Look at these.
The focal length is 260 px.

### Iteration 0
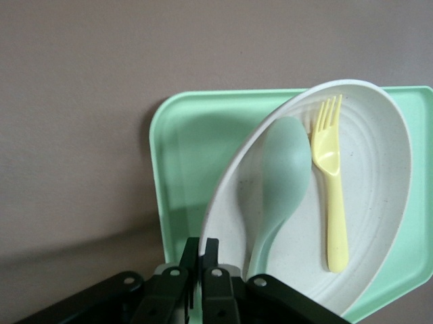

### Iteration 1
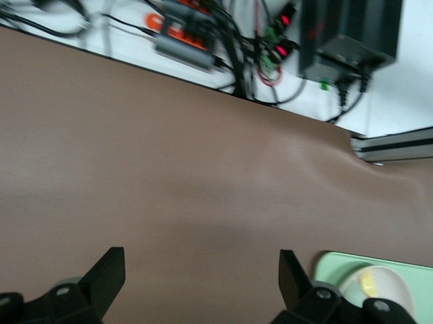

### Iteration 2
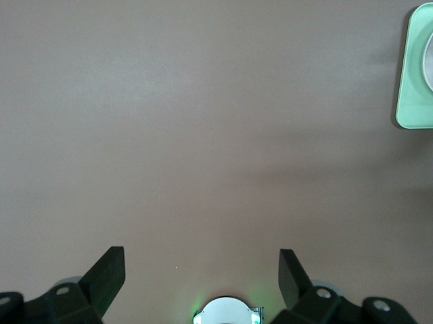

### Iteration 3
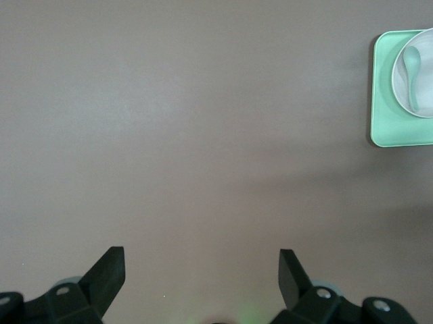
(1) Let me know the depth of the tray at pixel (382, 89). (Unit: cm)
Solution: Roughly 62 centimeters
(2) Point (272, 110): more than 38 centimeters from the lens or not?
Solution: Yes
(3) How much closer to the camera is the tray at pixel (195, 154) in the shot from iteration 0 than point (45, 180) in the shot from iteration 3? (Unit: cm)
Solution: 43 centimeters
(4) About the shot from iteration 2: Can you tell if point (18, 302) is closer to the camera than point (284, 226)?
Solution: Yes
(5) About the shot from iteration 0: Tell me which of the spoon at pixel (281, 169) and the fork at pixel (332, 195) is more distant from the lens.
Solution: The fork
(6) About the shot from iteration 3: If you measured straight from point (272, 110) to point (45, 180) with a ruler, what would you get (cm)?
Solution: Roughly 58 centimeters
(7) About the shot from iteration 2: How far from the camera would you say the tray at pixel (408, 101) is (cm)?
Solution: Roughly 60 centimeters
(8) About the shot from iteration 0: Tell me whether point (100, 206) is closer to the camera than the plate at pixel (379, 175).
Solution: Yes
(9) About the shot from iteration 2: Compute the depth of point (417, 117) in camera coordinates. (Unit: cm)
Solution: Roughly 61 centimeters
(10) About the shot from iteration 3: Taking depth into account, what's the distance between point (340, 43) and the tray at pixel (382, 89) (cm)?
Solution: Roughly 15 centimeters
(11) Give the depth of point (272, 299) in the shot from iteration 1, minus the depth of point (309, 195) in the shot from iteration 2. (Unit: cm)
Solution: -22 centimeters
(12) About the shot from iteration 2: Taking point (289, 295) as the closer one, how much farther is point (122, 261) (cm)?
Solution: Roughly 2 centimeters
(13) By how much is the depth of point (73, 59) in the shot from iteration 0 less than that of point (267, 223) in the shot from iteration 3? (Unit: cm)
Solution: 50 centimeters
